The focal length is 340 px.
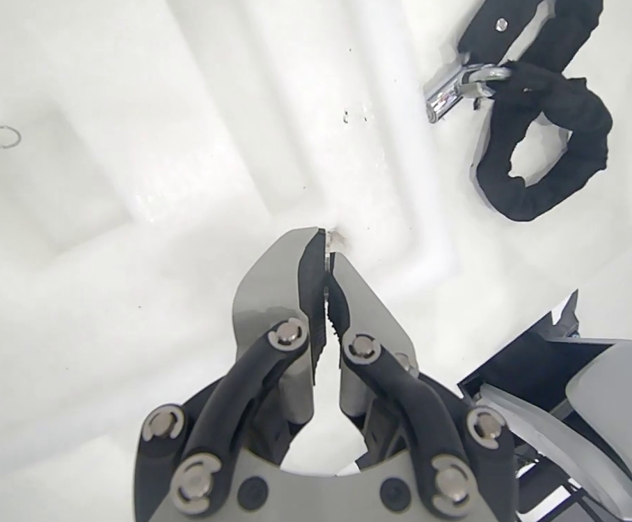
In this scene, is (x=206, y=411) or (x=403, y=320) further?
(x=403, y=320)

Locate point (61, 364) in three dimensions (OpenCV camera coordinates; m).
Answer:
(-0.131, 0.053, 0.170)

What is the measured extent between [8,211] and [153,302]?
72mm

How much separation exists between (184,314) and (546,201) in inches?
10.75

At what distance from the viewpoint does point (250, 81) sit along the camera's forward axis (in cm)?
14.8

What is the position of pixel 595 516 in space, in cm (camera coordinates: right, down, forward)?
(135.0, 123.9, 144.1)

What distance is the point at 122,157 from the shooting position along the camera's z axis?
0.143 meters

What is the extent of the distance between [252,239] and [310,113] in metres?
0.069

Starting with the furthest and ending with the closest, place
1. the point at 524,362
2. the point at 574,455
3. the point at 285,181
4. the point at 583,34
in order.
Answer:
the point at 524,362, the point at 574,455, the point at 583,34, the point at 285,181

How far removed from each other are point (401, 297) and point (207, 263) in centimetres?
16.8

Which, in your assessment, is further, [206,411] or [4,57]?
[4,57]

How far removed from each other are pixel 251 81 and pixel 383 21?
92mm

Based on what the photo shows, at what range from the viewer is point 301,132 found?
0.164 meters

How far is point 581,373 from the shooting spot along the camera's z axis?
48.5cm

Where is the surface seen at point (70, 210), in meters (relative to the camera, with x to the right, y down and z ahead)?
(-0.108, -0.022, 0.146)

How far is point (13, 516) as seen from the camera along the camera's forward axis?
246 mm

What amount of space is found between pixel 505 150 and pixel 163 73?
0.711 ft

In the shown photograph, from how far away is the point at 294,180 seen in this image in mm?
172

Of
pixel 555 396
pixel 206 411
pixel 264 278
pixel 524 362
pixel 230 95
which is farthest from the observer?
pixel 524 362

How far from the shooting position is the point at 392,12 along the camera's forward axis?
18.0cm

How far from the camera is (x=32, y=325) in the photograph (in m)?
0.158

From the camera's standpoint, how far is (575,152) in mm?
251

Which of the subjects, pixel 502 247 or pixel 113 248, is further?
pixel 502 247
